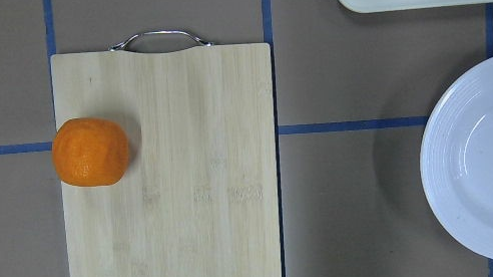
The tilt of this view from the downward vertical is 4°.
